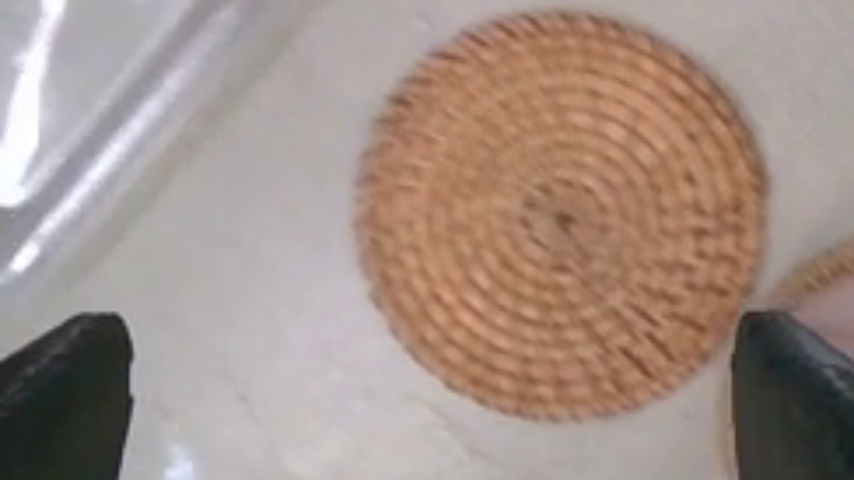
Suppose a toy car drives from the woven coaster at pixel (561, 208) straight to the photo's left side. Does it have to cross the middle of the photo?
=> yes
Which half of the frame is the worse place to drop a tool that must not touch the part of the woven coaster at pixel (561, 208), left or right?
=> right
